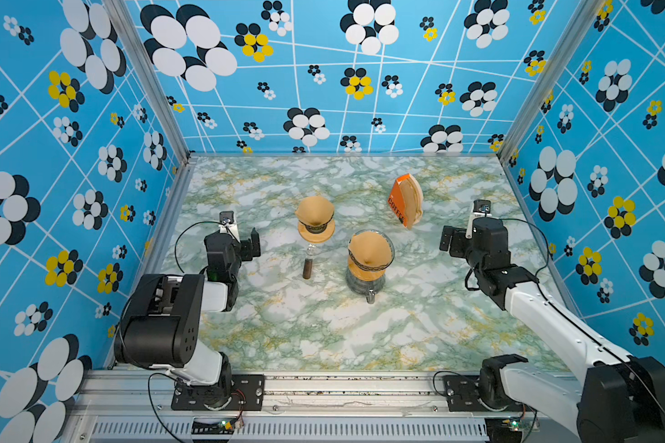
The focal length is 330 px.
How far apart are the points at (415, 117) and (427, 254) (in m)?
0.470
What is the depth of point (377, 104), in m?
1.118
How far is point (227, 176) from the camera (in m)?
1.171
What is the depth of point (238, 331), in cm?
84.3
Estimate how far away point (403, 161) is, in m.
1.213
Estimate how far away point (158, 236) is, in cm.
107.5
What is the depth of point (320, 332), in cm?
84.0
